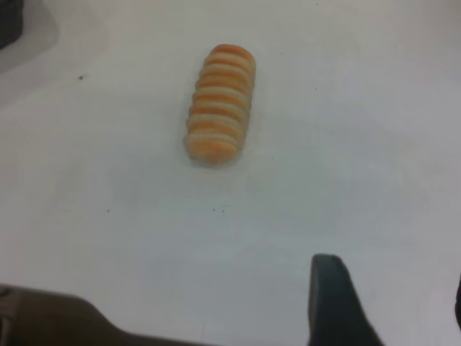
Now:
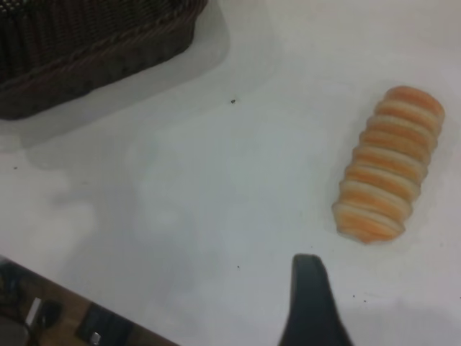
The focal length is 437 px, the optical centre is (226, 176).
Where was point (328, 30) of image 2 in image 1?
[157, 16]
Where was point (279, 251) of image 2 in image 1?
[145, 189]
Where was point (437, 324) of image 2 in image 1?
[280, 215]
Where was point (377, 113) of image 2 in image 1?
[206, 64]
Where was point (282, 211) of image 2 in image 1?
[142, 156]
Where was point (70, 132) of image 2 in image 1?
out of view
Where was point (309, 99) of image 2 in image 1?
[150, 67]
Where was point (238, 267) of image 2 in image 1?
[109, 209]
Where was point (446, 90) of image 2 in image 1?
[254, 50]
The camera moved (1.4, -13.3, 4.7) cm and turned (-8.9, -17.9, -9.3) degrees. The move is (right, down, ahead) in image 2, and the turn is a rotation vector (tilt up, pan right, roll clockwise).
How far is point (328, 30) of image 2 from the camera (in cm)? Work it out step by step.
Same point in image 1: (157, 16)
Lens distortion: small
With the camera's turn undone = (157, 16) rotated by (8.9, 17.9, 9.3) degrees = (329, -67)
Parallax in y = -67 - 30 = -97 px
Pixels from centre = -67 - 176 = -243 px
Depth = (focal length * move down - pixels from centre * move ahead) / parallax = (437 * (-13.3) - (-243) * 4.7) / (-97) = (-5812.1 - (-1142.1)) / (-97) = -4670 / (-97) = 48.1 cm
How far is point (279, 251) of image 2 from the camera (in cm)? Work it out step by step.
Same point in image 1: (145, 189)
Lens distortion: small
With the camera's turn undone = (145, 189) rotated by (8.9, 17.9, 9.3) degrees = (287, 119)
Parallax in y = 119 - 251 = -132 px
Pixels from centre = 119 - 176 = -57 px
Depth = (focal length * move down - pixels from centre * move ahead) / parallax = (437 * (-13.3) - (-57) * 4.7) / (-132) = (-5812.1 - (-267.9)) / (-132) = -5544.2 / (-132) = 42.0 cm
